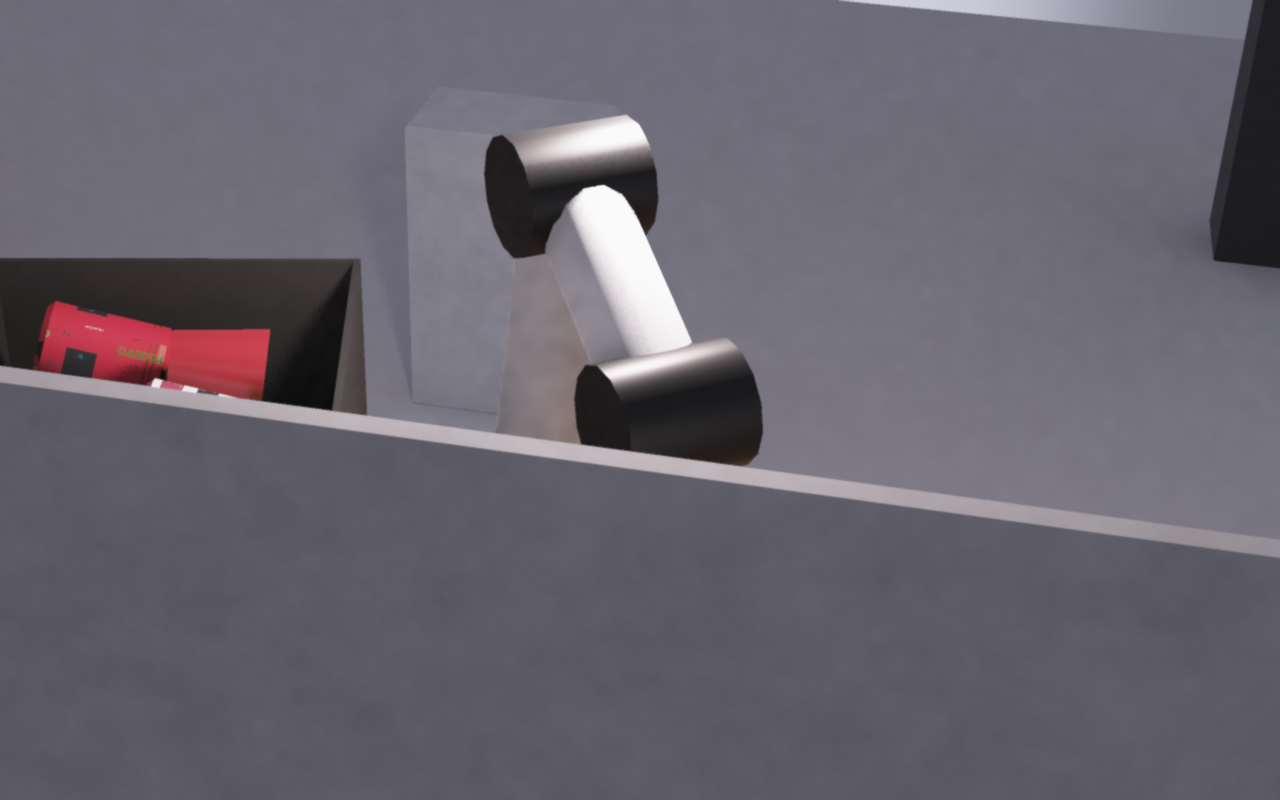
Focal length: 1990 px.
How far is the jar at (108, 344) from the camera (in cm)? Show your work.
Actual size ≈ 13.0 cm
Endpoints: (40, 335), (169, 353)
Size in pixels = √((169 - 40)² + (353 - 335)²) = 130 px
Depth = focal length × actual size / size in pixels = 1990 × 13.0 / 130 = 199.0 cm
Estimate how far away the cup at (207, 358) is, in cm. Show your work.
Actual size ≈ 9.4 cm
Endpoints: (170, 354), (265, 365)
Size in pixels = √((265 - 170)² + (365 - 354)²) = 96 px
Depth = focal length × actual size / size in pixels = 1990 × 9.4 / 96 = 194.9 cm
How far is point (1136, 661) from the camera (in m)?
1.26
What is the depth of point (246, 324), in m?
2.22
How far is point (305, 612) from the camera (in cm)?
137.5
